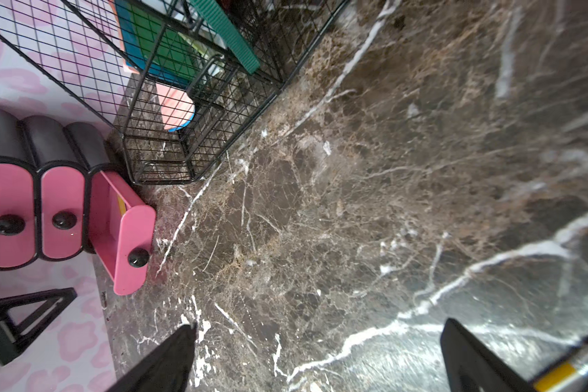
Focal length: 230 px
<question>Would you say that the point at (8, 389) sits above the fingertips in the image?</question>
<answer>No</answer>
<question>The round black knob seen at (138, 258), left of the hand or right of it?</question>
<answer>Left</answer>
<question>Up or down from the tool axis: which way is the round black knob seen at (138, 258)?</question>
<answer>Down</answer>
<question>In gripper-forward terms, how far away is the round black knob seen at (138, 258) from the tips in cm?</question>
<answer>About 24.8 cm</answer>
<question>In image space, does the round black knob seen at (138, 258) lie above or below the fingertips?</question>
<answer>Above</answer>
